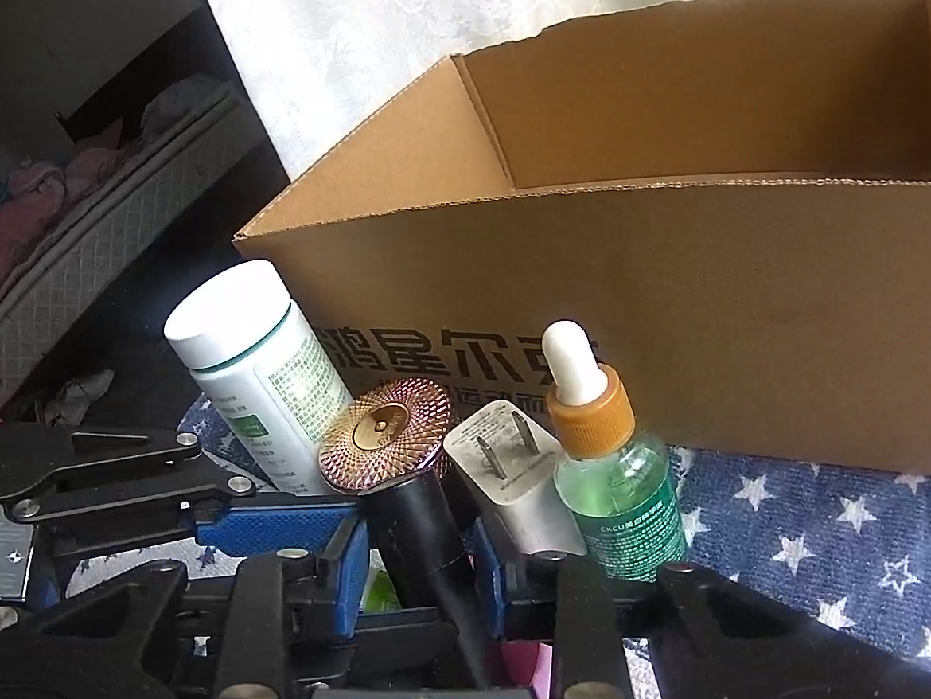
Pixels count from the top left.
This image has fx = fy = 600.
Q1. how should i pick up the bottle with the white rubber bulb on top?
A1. hold it around the glass body and keep it upright, without squeezing or pulling on the rubber bulb.

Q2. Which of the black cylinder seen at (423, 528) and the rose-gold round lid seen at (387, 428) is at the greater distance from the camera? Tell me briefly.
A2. The rose-gold round lid.

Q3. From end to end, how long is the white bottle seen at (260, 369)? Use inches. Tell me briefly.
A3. It measures roughly 3.6 in.

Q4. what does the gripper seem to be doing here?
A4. it seems to be picking up small items, maybe to put them in the cardboard box.

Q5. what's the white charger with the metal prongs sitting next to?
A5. it's next to the green bottle with the dropper top.

